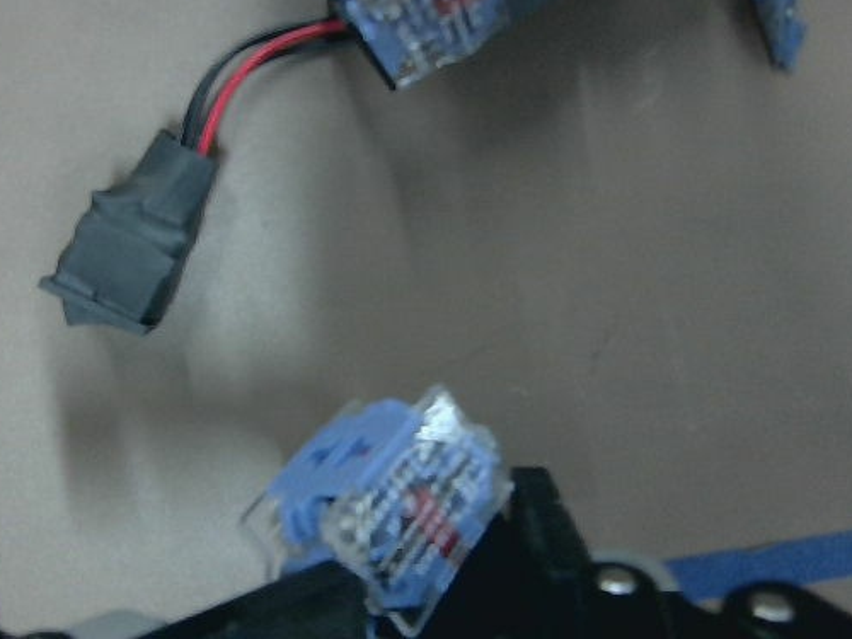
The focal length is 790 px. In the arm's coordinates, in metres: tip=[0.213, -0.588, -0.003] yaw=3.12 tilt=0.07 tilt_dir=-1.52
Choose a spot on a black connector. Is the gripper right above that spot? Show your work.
Black connector: at (120, 271)
Going straight down, the gripper lands at: (421, 514)
Gap right in the image ≈ -0.054 m
Gap up in the image ≈ 0.052 m
Image right, in the arm's axes = (cos(yaw), sin(yaw)) = (cos(3.12), sin(3.12)) = (-1.000, 0.022)
Image up, in the arm's axes = (-sin(yaw), cos(yaw)) = (-0.022, -1.000)
Move = gap right × image right + gap up × image up = -0.054 × (-1.000, 0.022) + 0.052 × (-0.022, -1.000) = (0.053, -0.053) m
New position = tip + move = (0.213, -0.588) + (0.053, -0.053) = (0.266, -0.641) m
Distance to move = √(0.053² + (-0.053)²) = 0.075 m
Lined up (within 0.02 m)? 0.075 ≥ 0.02, so no
